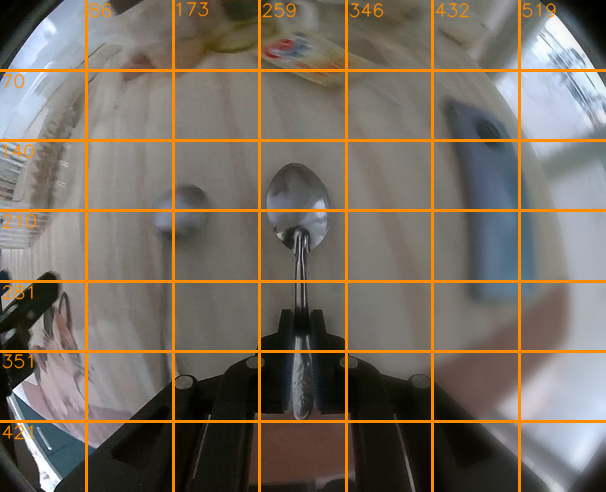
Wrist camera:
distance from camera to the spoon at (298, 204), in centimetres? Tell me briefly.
Roughly 11.7cm from the viewpoint.
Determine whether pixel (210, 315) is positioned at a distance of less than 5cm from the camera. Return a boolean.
False
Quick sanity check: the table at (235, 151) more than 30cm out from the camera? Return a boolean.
False
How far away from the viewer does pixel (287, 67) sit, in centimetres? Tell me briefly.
The depth is 12.9cm.
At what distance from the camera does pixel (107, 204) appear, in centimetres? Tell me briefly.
That's 13.4cm.
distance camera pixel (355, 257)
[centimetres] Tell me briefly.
Somewhere near 11.7cm.
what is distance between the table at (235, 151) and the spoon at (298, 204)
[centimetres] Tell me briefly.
Around 5.5cm, point to point.
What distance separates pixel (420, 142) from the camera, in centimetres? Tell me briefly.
The camera is 12.1cm from pixel (420, 142).
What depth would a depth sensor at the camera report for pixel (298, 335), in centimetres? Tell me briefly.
Around 10.8cm.
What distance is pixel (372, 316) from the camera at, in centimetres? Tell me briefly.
About 11.4cm from the camera.
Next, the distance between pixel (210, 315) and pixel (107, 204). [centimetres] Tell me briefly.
About 12.8cm.
